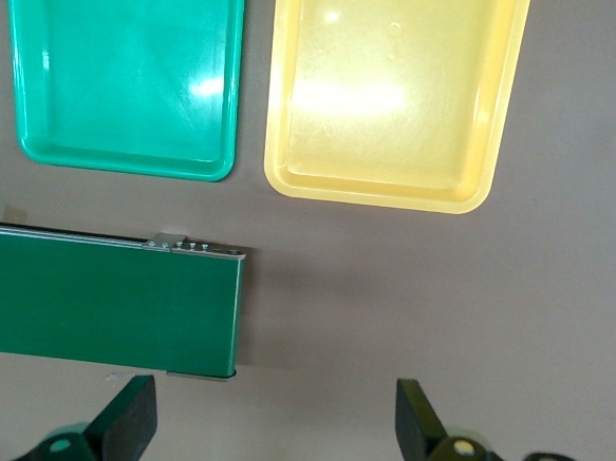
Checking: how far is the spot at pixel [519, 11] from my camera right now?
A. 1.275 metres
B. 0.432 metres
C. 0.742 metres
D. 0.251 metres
B
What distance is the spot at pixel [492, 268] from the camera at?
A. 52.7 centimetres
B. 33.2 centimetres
A
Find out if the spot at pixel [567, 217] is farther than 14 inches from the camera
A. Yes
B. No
A
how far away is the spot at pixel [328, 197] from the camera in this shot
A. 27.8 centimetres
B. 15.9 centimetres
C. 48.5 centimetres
C
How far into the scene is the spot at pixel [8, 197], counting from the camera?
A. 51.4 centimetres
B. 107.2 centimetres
A
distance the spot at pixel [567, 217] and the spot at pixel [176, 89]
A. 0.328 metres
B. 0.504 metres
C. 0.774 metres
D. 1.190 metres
B
